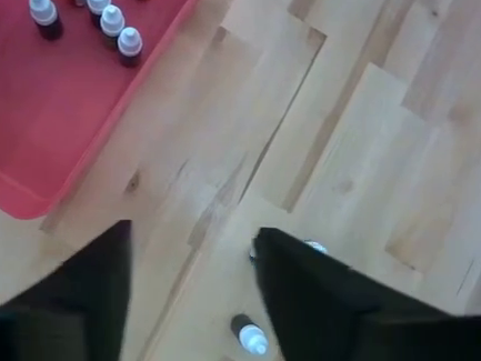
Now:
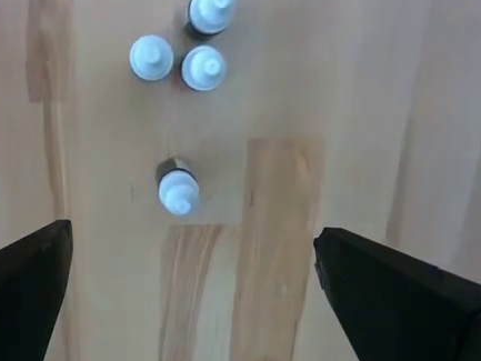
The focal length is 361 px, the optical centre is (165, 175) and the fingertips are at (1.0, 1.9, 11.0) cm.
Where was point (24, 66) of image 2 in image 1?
[195, 223]
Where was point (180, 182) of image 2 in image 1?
[257, 333]
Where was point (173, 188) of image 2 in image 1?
[254, 336]
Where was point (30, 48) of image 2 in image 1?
[203, 216]
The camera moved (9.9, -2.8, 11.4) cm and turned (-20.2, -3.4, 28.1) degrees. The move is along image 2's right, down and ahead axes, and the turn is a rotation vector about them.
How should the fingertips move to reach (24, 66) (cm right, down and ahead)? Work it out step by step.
Same point in image 1: (195, 223)
Lens distortion: small
With the camera's turn undone = (195, 223) rotated by (20.2, 3.4, -28.1) degrees = (205, 73)
Disparity in x = 205 − 24 = 181 px
Pixels from centre = 205 − 165 = 40 px
Depth = (focal length × move right − pixels from centre × move ahead) ÷ disparity = (361 × 9.9 − 40 × 11.4) ÷ 181 = (3573.9 − 456) ÷ 181 = 3117.9 ÷ 181 = 17.2 cm
Right of the camera = (x − centre x) × depth ÷ focal length = (24 − 165) × 17.2 ÷ 361 = -6.7 cm
Down from the camera = (y − centre y) × depth ÷ focal length = (66 − 175) × 17.2 ÷ 361 = -5.2 cm
Offset = (right, down, depth) − fingertips = (-6.7, -5.2, 17.2) − (1.0, 1.9, 11.0) = (-7.7, -7.1, 6.2) cm
Between the fingers? no
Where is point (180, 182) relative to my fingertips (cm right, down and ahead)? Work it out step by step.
Same point in image 1: (257, 333)
Lens distortion: small
With the camera's turn undone = (257, 333) rotated by (20.2, 3.4, -28.1) degrees = (305, 140)
Disparity in x = 305 − 180 = 125 px
Pixels from centre = 305 − 165 = 140 px
Depth = (focal length × move right − pixels from centre × move ahead) ÷ disparity = (361 × 9.9 − 140 × 11.4) ÷ 125 = (3573.9 − 1596) ÷ 125 = 1977.9 ÷ 125 = 15.8 cm
Right of the camera = (x − centre x) × depth ÷ focal length = (180 − 165) × 15.8 ÷ 361 = 0.7 cm
Down from the camera = (y − centre y) × depth ÷ focal length = (182 − 175) × 15.8 ÷ 361 = 0.3 cm
Offset = (right, down, depth) − fingertips = (0.7, 0.3, 15.8) − (1.0, 1.9, 11.0) = (-0.3, -1.6, 4.8) cm
Between the fingers? no
